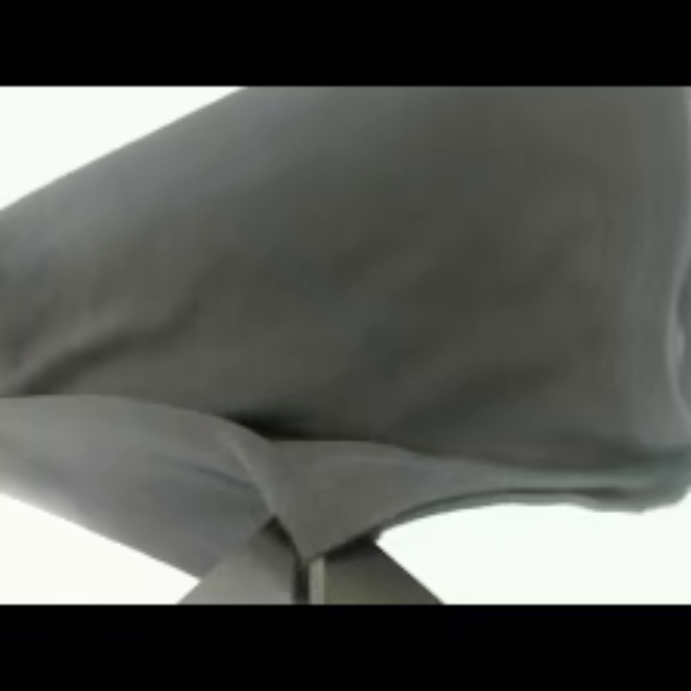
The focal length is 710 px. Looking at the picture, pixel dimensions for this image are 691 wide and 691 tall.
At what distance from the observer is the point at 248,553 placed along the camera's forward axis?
0.498 ft

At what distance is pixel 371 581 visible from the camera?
0.142m
